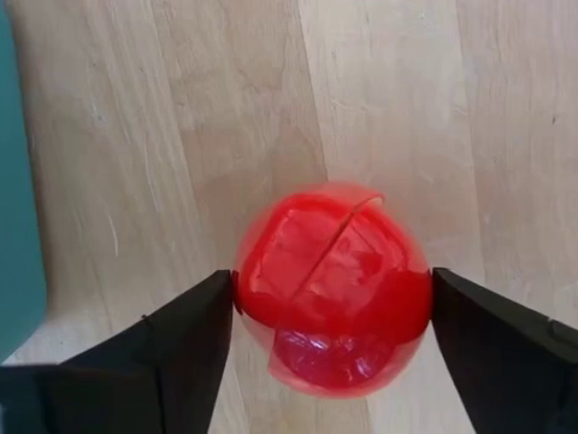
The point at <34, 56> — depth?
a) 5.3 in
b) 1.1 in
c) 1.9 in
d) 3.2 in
a
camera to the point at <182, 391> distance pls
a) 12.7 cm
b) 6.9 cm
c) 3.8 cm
b
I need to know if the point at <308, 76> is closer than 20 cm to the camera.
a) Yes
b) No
a
